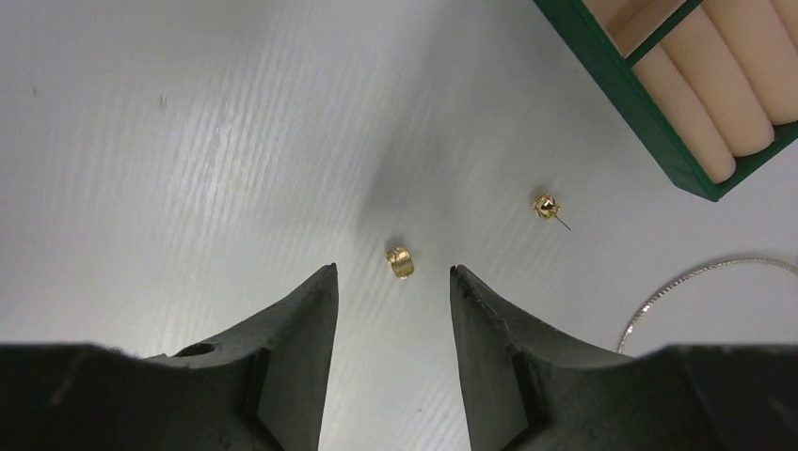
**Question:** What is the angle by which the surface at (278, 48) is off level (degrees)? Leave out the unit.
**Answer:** 0

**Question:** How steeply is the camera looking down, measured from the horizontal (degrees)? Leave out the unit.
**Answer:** 67

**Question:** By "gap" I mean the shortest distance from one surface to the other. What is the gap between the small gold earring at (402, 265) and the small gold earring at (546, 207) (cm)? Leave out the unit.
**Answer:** 5.6

